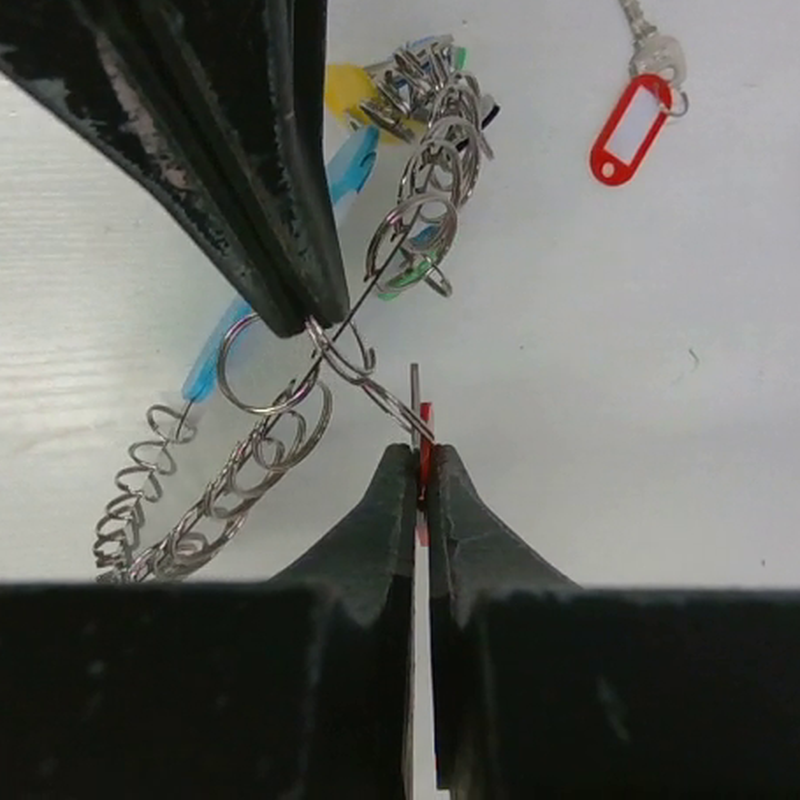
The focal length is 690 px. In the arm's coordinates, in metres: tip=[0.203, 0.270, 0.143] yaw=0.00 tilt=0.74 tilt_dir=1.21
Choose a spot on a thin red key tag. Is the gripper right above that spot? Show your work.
Thin red key tag: pixel (639, 115)
Going straight down, the gripper lands at: (326, 359)
Gap right in the image ≈ 0.132 m
Gap up in the image ≈ 0.097 m
Image right, in the arm's axes = (cos(yaw), sin(yaw)) = (cos(0.00), sin(0.00)) = (1.000, 0.000)
Image up, in the arm's axes = (-sin(yaw), cos(yaw)) = (0.000, 1.000)
Move = gap right * image right + gap up * image up = 0.132 * (1.000, 0.000) + 0.097 * (0.000, 1.000) = (0.132, 0.097) m
Goal = tip + move = (0.203, 0.270) + (0.132, 0.097) = (0.335, 0.367) m
Distance to move = sqrt(0.132^2 + 0.097^2) = 0.164 m
Lined up (within 0.02 m)? 0.164 >= 0.02, so no
